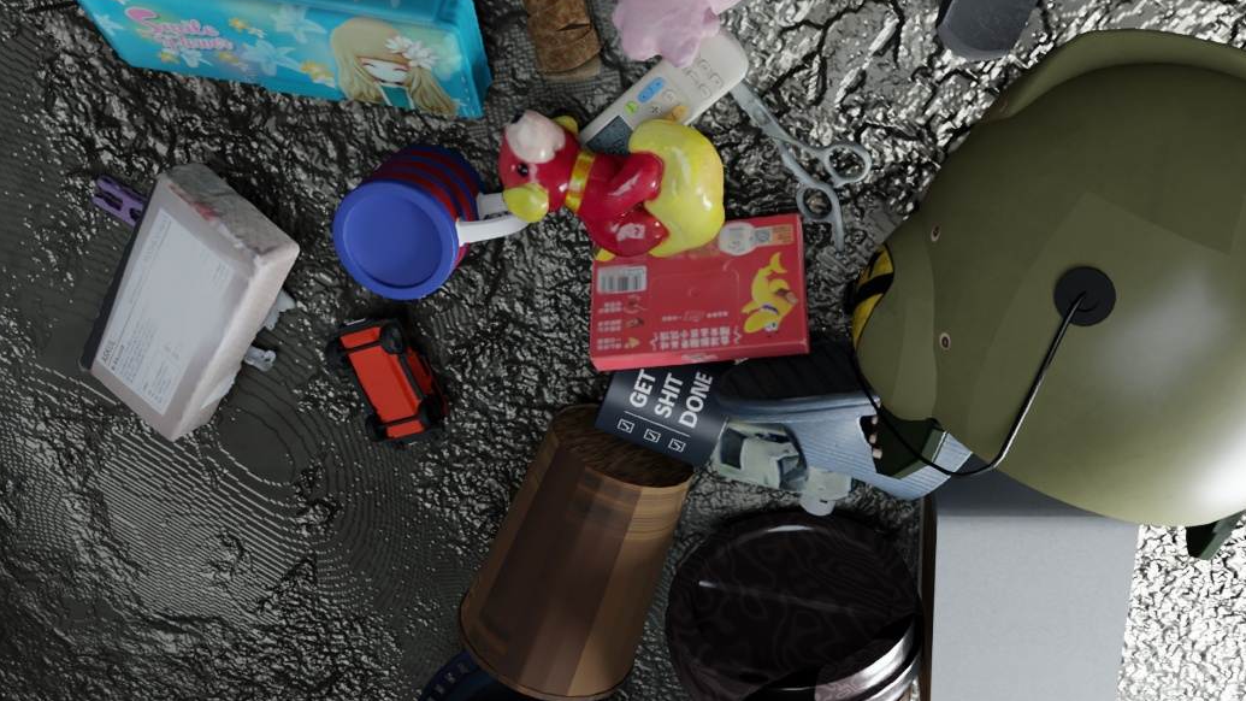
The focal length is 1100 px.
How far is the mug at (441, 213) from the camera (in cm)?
68.2
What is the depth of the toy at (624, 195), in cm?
65.6
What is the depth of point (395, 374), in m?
0.73
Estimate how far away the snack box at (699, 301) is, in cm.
68.3
